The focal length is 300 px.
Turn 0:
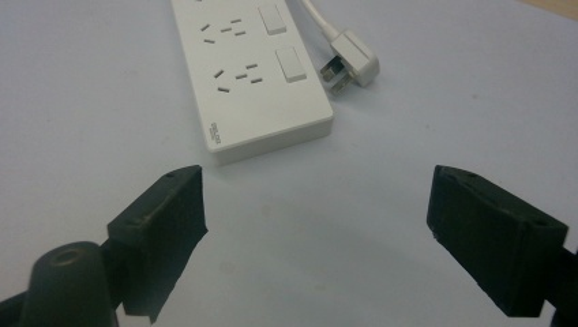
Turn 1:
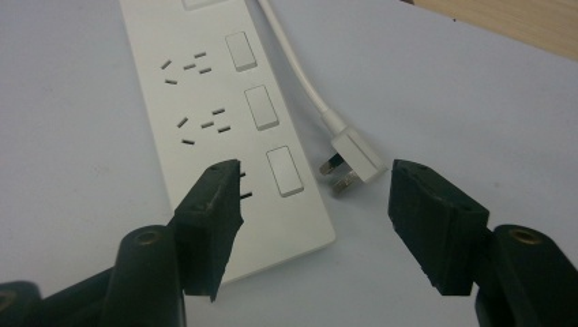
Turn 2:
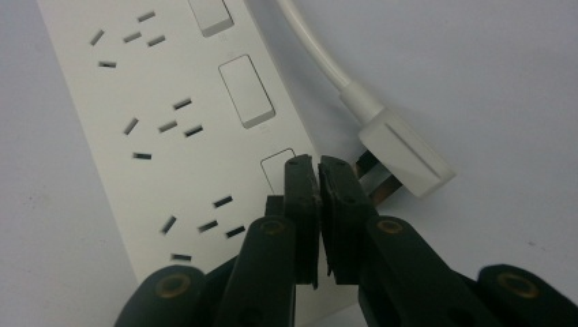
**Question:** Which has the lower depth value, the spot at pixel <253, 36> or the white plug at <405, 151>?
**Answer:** the white plug at <405, 151>

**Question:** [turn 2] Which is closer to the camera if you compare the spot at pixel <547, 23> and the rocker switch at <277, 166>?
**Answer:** the rocker switch at <277, 166>

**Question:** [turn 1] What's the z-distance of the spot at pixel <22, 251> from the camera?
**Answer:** 0.187 meters

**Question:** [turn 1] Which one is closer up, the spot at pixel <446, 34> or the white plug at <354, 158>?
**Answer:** the white plug at <354, 158>

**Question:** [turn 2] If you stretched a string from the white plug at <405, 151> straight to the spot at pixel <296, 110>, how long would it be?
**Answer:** 0.044 meters

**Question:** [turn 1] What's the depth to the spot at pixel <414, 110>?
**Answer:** 0.215 meters

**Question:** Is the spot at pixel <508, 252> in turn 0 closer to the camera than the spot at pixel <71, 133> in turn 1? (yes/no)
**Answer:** yes

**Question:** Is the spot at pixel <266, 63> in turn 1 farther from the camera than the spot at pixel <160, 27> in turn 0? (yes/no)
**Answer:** no

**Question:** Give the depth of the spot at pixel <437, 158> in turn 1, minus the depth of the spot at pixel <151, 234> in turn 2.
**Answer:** 0.090 meters

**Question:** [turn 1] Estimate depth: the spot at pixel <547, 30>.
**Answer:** 0.255 meters

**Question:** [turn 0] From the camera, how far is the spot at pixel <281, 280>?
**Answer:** 0.180 meters

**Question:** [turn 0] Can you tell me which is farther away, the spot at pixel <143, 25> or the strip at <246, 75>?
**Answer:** the spot at pixel <143, 25>

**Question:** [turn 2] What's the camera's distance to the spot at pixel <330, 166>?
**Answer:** 0.091 meters

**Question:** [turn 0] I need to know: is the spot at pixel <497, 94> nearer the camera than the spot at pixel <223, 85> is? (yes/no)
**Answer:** no

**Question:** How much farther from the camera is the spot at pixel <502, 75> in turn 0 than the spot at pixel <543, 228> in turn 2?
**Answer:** 0.109 meters

